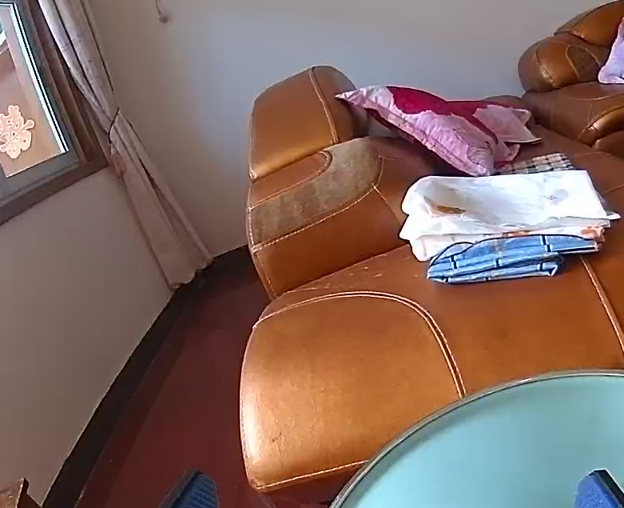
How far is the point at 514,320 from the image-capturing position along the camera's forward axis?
0.688m

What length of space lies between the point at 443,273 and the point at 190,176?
2.031m

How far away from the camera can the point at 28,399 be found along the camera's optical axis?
1.364 meters

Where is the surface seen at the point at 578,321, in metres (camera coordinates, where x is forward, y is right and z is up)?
(0.640, 0.385, -0.088)

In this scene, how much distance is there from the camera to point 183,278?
248.9 cm

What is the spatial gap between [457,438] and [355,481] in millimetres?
62

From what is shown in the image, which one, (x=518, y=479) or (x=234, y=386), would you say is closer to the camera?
(x=518, y=479)

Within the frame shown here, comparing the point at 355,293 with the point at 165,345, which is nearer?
the point at 355,293

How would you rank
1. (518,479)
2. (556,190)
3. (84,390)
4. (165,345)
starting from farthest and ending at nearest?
(165,345) → (84,390) → (556,190) → (518,479)

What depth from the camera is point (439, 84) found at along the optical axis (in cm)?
234.0

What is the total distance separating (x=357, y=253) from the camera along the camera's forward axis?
1070 millimetres

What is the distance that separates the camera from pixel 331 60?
2354 mm

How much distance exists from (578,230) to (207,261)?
2.146 meters

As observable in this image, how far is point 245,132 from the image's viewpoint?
249.9 cm

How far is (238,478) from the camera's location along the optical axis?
1.231m

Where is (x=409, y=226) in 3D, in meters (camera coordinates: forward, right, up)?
(0.840, 0.166, 0.048)

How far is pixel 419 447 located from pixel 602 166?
114.2 centimetres

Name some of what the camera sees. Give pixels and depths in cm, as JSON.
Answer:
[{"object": "pale blue cartoon-printed waste bin", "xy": [395, 498], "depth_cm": 22.8}]
